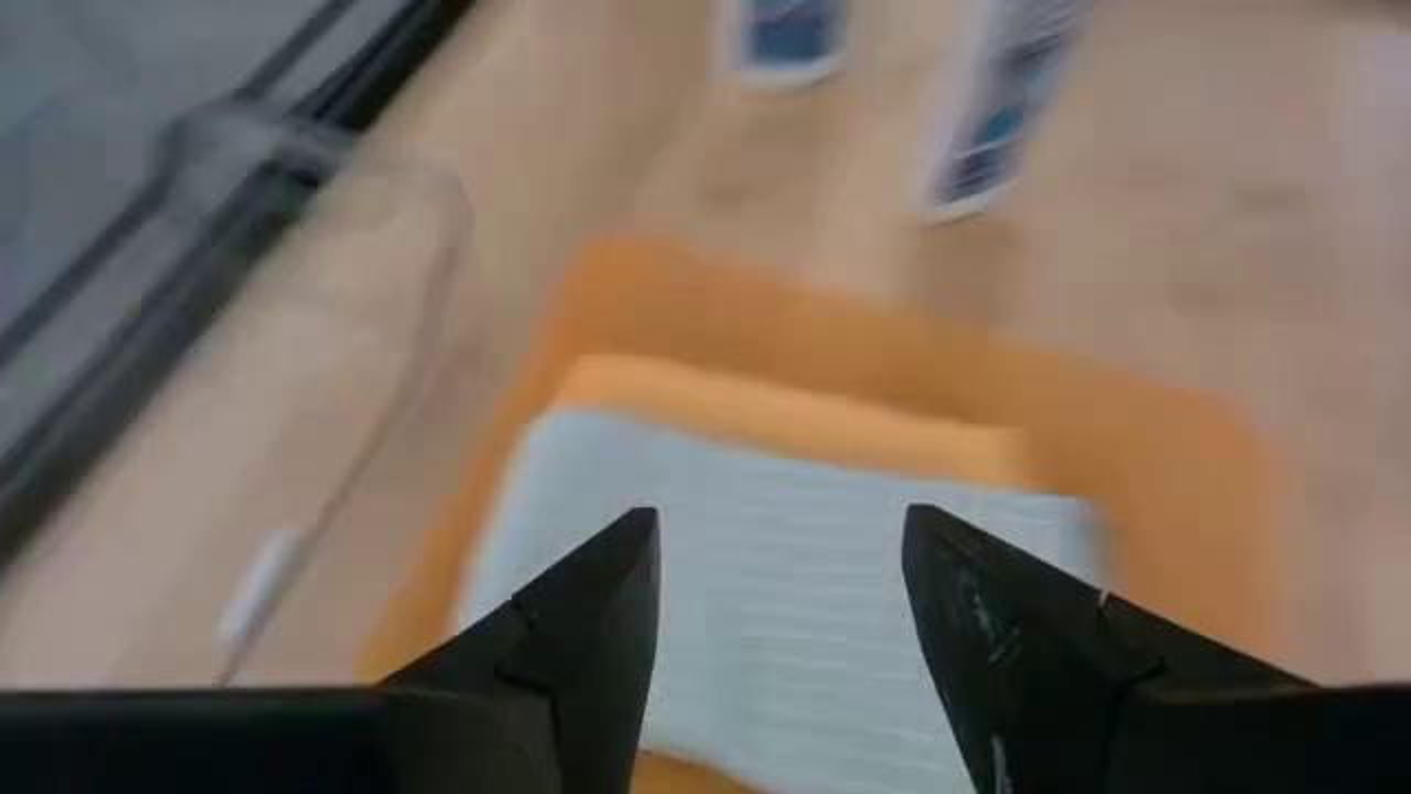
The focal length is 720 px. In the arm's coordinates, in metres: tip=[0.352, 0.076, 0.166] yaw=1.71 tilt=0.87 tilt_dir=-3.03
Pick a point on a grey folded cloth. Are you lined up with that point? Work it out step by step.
Grey folded cloth: pixel (770, 576)
Where the gripper would land, going straight down: (739, 657)
Error right in the image ≈ 0.010 m
Error up in the image ≈ 0.024 m
Image right, in the arm's axes = (cos(yaw), sin(yaw)) = (cos(1.71), sin(1.71)) = (-0.139, 0.990)
Image up, in the arm's axes = (-sin(yaw), cos(yaw)) = (-0.990, -0.139)
Move = error right * image right + error up * image up = 0.010 * (-0.139, 0.990) + 0.024 * (-0.990, -0.139) = (-0.025, 0.007) m
Goal = tip + move = (0.352, 0.076) + (-0.025, 0.007) = (0.327, 0.083) m
Length of the move = sqrt((-0.025)^2 + 0.007^2) = 0.026 m
Lined up (within 0.02 m)? 0.026 >= 0.02, so no
